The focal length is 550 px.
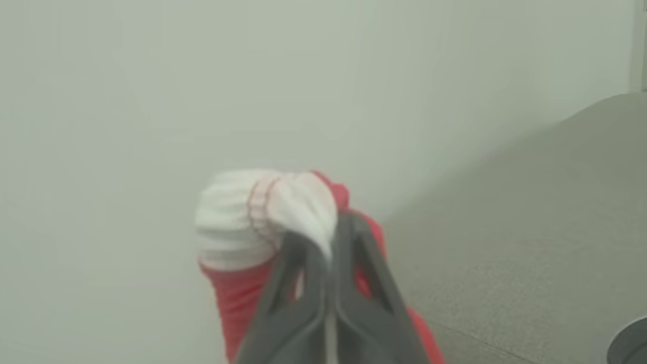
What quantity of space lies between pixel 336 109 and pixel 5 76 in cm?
46.8

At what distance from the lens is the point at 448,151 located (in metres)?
1.108

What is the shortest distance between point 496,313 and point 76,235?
472 mm

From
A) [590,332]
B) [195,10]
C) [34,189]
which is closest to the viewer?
[590,332]

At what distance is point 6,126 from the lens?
21.61 inches

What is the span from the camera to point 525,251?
0.647 m

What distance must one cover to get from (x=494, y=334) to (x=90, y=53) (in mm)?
522

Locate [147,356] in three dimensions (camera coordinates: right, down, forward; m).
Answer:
(-0.227, 0.228, 0.707)

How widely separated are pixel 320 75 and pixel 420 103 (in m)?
0.261

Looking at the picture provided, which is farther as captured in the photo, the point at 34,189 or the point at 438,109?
the point at 438,109

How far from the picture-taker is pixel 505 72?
121.1cm

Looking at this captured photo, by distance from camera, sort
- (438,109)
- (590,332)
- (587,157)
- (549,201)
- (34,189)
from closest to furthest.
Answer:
(590,332) < (34,189) < (549,201) < (587,157) < (438,109)

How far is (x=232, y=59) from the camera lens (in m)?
0.719

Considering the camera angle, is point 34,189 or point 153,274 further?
point 153,274

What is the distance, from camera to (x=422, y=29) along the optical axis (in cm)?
96.5

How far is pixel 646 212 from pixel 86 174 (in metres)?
0.695

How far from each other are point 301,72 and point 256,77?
0.082 m

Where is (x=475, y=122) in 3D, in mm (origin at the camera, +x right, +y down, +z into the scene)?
(333, -128, 1164)

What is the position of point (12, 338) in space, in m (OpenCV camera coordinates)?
(-0.335, 0.170, 0.586)

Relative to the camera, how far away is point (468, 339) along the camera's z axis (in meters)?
0.551

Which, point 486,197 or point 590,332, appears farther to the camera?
point 486,197

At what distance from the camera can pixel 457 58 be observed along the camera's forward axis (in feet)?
3.479

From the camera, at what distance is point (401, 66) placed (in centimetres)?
95.0
